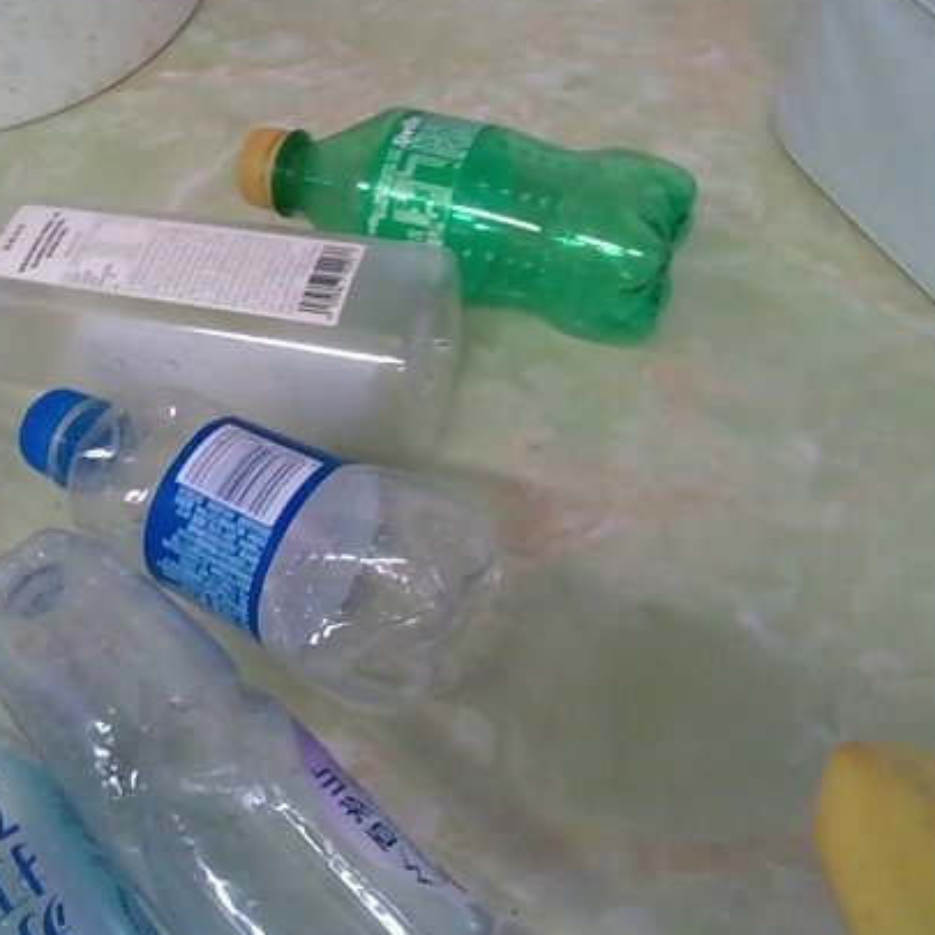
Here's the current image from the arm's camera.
> From the fingertips, how far forward (along the gripper axis) is the white-and-green label in centimeters?
Around 23.1 centimetres to go.
> Lateral offset direction of the green bottle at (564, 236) relative to the TCP: left or right?
Right for the green bottle.
> In camera terms, does the TCP go up or down to point at the white-and-green label?
Camera frame says up.
> What's the forward offset of the green bottle from the fingertips along the tool axis in centimeters?
About 21.2 centimetres, forward only.
